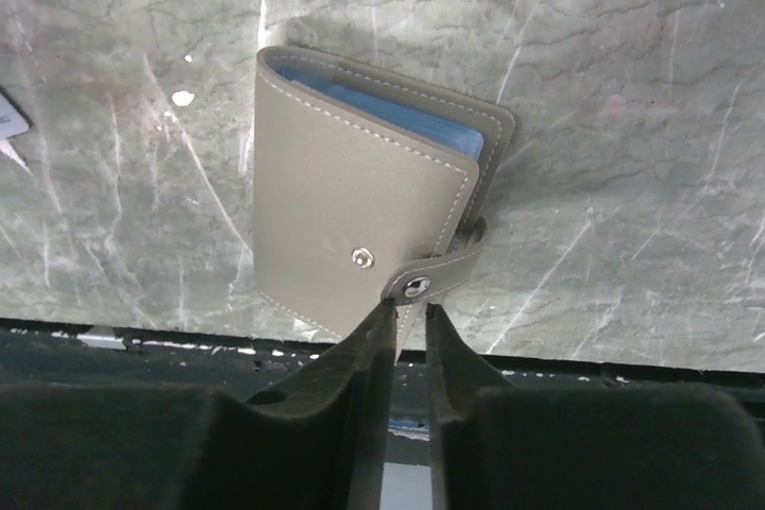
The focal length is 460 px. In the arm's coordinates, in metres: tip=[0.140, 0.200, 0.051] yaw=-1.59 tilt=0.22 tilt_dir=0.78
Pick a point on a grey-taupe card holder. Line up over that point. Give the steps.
Grey-taupe card holder: pixel (352, 191)
Where the gripper would land: (410, 305)
Error right in the picture ≈ -0.020 m
Error up in the picture ≈ 0.035 m
Picture right, in the arm's axes = (cos(yaw), sin(yaw)) = (cos(-1.59), sin(-1.59)) = (-0.019, -1.000)
Picture up, in the arm's axes = (-sin(yaw), cos(yaw)) = (1.000, -0.019)
Move = error right · picture right + error up · picture up = -0.020 · (-0.019, -1.000) + 0.035 · (1.000, -0.019) = (0.035, 0.019) m
Target = tip + move = (0.140, 0.200) + (0.035, 0.019) = (0.175, 0.219) m
Length of the move = √(0.035² + 0.019²) = 0.040 m
Lined up already (within 0.02 m)? 0.040 ≥ 0.02, so no
